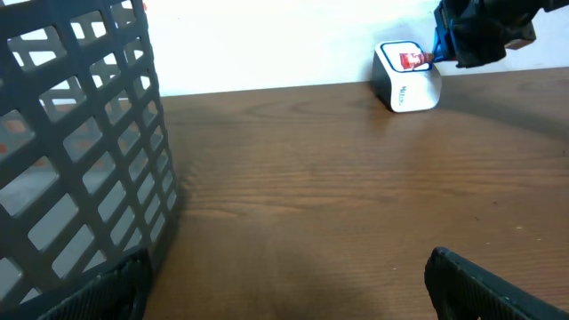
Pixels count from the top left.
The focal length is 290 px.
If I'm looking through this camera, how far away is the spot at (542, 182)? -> 34.9 centimeters
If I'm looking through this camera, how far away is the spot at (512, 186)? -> 34.5 centimeters
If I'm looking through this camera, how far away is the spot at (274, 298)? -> 24.6 centimeters
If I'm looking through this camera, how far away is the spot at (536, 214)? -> 30.9 centimeters
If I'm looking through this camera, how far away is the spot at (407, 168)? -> 37.9 centimeters
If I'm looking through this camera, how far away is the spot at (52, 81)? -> 12.7 centimeters
